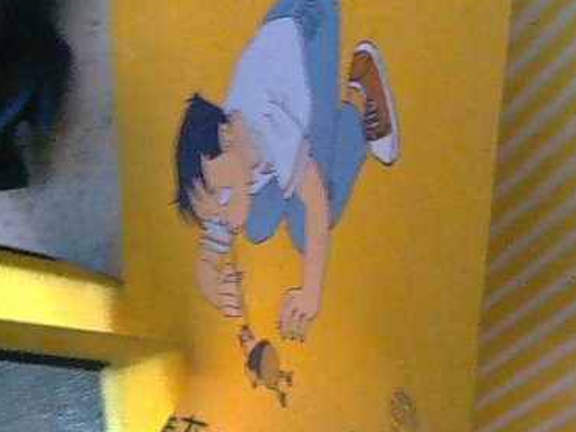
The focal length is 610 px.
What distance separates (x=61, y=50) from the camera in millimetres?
220

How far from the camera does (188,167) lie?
171 millimetres

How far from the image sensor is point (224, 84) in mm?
158

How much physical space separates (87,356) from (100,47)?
0.382 ft

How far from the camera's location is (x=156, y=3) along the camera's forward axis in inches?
7.05

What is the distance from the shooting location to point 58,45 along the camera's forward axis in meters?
0.220

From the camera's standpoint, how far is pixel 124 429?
0.139 m

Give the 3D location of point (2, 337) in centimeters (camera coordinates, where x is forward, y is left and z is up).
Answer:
(13.5, 6.4, -2.7)

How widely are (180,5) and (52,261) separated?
96mm

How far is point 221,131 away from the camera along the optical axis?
16.0 centimetres

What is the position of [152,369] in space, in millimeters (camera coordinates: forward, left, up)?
(147, 33, -38)

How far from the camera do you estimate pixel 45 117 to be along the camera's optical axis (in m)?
0.224

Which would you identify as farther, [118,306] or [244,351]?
[118,306]

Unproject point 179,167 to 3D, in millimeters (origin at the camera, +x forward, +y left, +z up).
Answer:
(175, 31, 14)

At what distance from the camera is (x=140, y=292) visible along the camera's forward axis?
194mm

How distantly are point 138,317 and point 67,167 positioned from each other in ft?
0.230

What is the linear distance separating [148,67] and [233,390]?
9.7cm

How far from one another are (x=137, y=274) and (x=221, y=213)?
0.160 ft

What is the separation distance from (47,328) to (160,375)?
0.100ft
